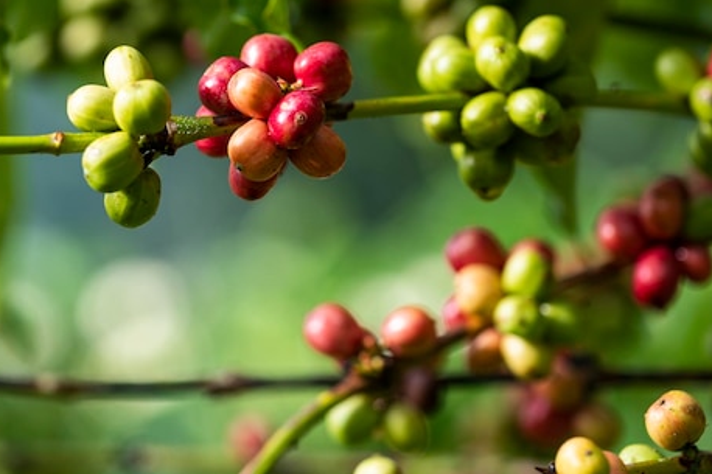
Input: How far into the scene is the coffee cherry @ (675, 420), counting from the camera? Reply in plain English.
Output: Around 38.2 cm.
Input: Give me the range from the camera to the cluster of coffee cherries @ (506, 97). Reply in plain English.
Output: Its depth is about 42.7 cm.
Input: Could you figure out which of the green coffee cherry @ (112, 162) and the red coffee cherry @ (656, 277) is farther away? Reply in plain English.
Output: The red coffee cherry is deeper.
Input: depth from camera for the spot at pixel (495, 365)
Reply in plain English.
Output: Its depth is about 48.0 cm.
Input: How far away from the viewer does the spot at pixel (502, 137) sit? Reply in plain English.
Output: Depth: 42.7 cm.
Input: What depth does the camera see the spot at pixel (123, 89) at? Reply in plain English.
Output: I'd estimate 38.8 cm.
